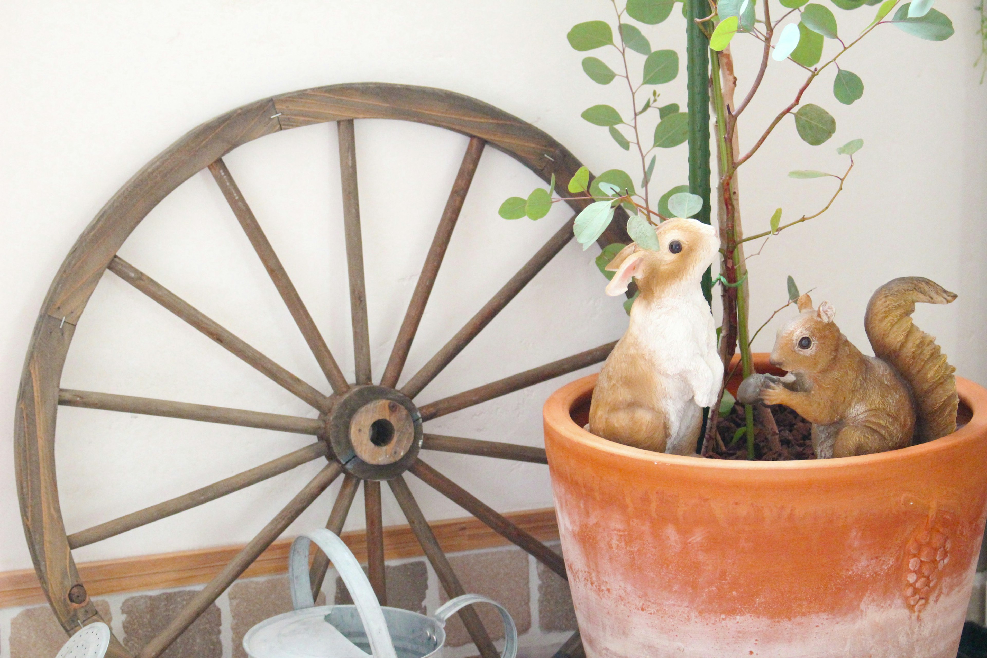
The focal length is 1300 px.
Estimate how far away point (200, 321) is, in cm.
114.9
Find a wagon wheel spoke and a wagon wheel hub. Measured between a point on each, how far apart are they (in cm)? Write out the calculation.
Wagon wheel spoke: pixel (189, 410), depth ≈ 114.9 cm
Wagon wheel hub: pixel (374, 432), depth ≈ 122.0 cm
Offset in the image plane ≈ 15.9 cm
Depth offset = 122.0 − 114.9 = 7.1 cm
Distance = √(offset in the image plane² + depth offset²) = √(15.9² + 7.1²) = 17.4 cm
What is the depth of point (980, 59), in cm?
135.1
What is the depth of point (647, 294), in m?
1.007
